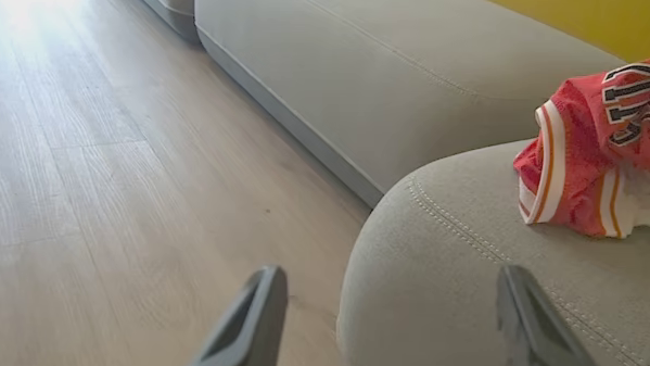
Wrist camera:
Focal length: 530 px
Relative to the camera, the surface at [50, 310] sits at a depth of 79.4 cm.
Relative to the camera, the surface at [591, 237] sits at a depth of 43.4 cm.
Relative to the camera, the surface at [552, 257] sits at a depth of 42.3 cm.
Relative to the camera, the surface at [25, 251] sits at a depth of 89.9 cm.
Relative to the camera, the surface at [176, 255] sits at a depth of 92.1 cm.
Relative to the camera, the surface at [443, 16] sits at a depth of 103.6 cm.
